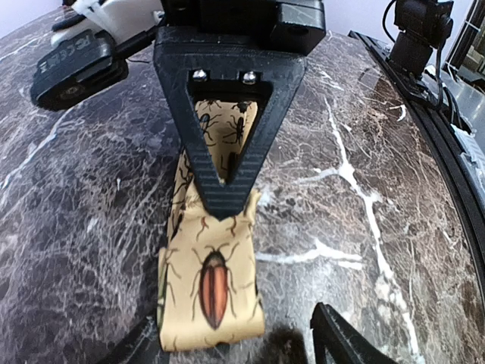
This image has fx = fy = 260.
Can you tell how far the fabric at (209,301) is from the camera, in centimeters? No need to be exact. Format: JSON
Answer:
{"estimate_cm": 9}
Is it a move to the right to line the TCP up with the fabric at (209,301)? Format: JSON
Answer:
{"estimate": false}
